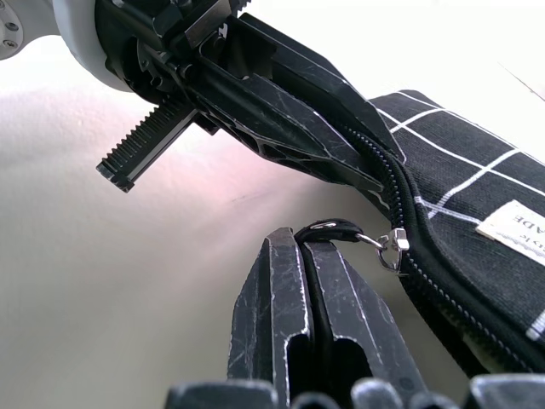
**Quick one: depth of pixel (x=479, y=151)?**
Pixel (x=479, y=151) sits about 12.7 centimetres away.

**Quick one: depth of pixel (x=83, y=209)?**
Pixel (x=83, y=209) sits about 18.5 centimetres away.

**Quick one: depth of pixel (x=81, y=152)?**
Pixel (x=81, y=152) sits about 20.5 centimetres away.

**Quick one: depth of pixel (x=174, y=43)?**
Pixel (x=174, y=43) sits about 10.1 centimetres away.

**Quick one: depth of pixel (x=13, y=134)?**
Pixel (x=13, y=134) sits about 22.1 centimetres away.

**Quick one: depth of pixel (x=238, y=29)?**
Pixel (x=238, y=29) sits about 11.5 centimetres away.

